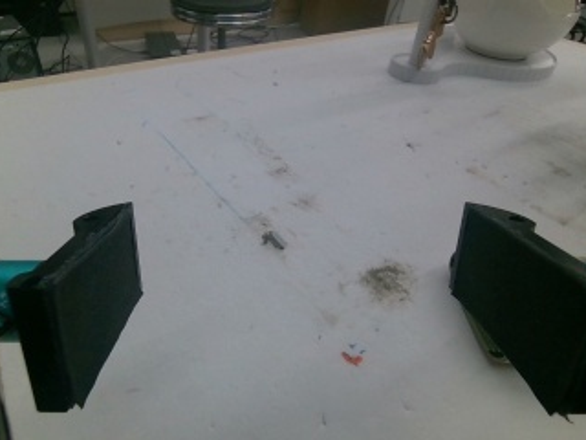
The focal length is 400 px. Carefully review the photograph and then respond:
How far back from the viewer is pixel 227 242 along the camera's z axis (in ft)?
0.738

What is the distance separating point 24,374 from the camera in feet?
0.503

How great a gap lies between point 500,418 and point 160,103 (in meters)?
0.329

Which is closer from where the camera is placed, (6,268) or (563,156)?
(6,268)

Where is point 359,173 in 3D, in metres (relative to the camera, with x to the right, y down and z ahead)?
(0.048, -0.034, 0.297)

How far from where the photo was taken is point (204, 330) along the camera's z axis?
0.180 meters

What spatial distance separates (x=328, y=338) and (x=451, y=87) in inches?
14.43

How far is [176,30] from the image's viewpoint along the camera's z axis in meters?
2.365

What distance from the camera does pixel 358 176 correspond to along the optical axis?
0.958 ft

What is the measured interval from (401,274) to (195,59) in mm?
354

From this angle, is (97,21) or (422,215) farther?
(97,21)

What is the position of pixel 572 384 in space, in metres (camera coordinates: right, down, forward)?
(0.048, 0.028, 0.073)

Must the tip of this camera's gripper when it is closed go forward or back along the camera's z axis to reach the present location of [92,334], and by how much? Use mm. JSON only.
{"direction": "back", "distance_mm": 39}

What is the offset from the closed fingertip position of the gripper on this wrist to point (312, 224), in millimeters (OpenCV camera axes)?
(11, -5, 132)

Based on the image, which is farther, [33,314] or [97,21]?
[97,21]

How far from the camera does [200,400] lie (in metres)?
0.156

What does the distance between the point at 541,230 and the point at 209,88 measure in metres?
0.300

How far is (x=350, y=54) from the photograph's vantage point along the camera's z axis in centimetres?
50.7

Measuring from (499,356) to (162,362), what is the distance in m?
0.152

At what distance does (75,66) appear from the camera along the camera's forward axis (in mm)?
1759

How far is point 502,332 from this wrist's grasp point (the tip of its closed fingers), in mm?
54

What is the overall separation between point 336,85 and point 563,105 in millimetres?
245

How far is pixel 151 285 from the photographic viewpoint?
195mm

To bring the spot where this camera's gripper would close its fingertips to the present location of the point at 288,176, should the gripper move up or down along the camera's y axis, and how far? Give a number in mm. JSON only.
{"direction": "up", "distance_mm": 38}

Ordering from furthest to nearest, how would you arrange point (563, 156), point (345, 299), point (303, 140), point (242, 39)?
point (242, 39) → point (563, 156) → point (303, 140) → point (345, 299)

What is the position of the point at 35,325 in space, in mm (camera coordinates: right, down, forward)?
(-43, 18, 63)

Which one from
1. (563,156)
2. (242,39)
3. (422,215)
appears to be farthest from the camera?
(242,39)
